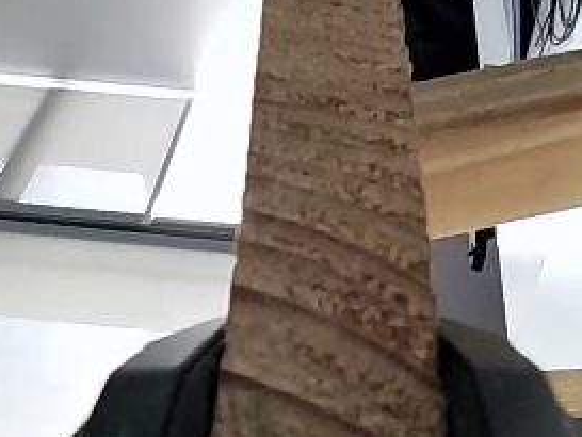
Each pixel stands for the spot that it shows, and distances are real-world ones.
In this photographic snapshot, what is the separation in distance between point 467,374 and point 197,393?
1.24 inches

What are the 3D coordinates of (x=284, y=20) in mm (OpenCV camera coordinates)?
(-1, -38, 132)

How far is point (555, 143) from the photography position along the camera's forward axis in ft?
0.437

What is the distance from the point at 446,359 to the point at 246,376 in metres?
0.025

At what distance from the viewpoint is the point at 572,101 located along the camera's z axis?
129 mm

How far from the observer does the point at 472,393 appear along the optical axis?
0.070m

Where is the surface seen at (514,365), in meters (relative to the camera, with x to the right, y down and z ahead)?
(0.026, 0.017, 0.072)

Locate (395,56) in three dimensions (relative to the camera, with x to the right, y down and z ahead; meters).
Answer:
(0.020, -0.030, 0.126)

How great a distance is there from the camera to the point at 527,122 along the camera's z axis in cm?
12.9

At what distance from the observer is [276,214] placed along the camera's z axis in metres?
0.097

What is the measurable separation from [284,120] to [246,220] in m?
0.024

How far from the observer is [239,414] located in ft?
0.245

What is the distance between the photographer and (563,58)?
13.5 centimetres

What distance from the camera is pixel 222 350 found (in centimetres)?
8.3

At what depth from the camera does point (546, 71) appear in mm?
133

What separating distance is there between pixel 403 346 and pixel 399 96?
53 mm
